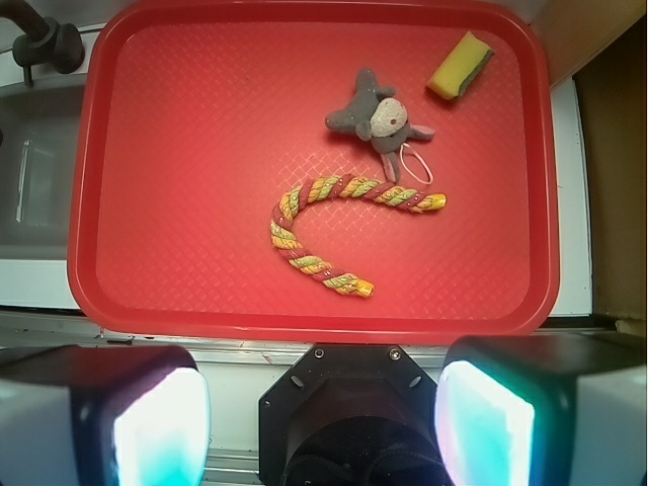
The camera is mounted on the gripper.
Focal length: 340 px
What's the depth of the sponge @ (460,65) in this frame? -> 29.1cm
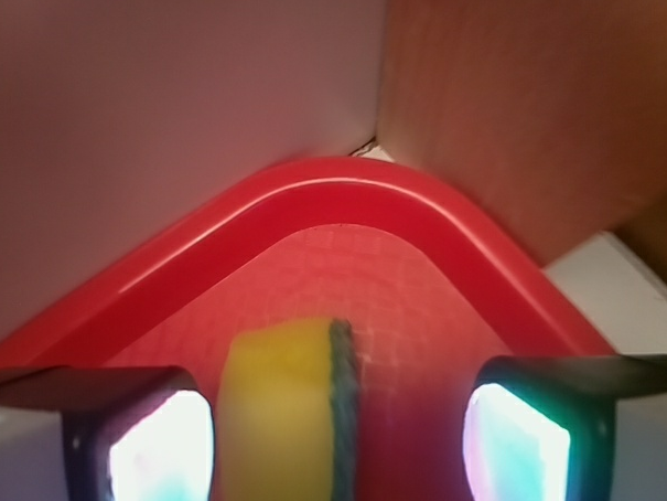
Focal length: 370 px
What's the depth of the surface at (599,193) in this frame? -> 8.6cm
